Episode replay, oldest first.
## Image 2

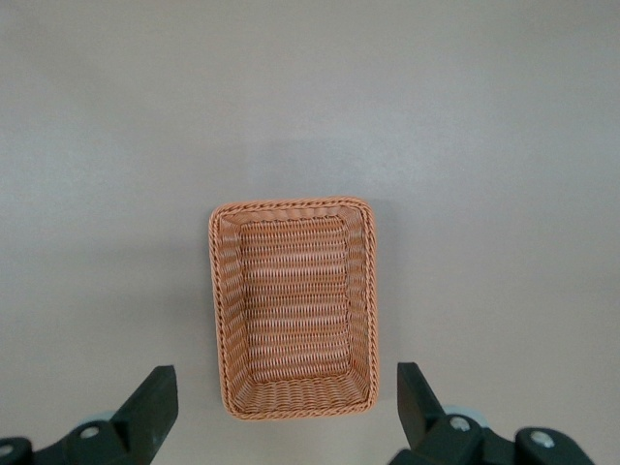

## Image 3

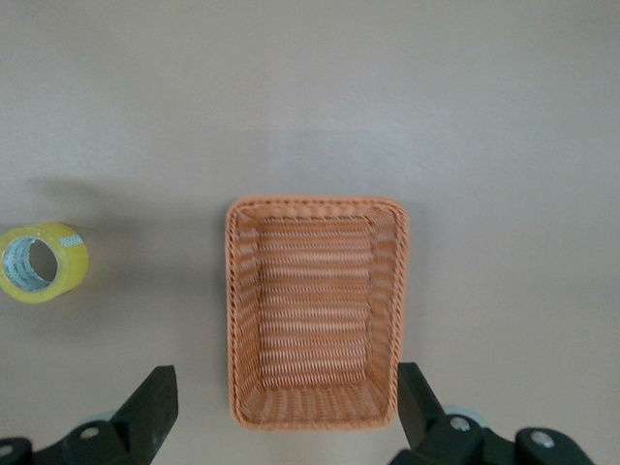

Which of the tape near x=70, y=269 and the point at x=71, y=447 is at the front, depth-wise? The point at x=71, y=447.
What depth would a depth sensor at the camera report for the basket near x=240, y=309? Roughly 52.8 centimetres.
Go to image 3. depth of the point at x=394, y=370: Roughly 54.3 centimetres.
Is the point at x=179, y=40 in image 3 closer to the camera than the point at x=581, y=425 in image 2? Yes.
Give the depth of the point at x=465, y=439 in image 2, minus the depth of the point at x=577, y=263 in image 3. -48.0 centimetres.
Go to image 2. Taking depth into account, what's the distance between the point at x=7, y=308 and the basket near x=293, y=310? Roughly 47.4 centimetres.
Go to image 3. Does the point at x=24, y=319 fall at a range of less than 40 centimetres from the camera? No.
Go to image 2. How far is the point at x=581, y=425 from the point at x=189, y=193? Roughly 78.9 centimetres.
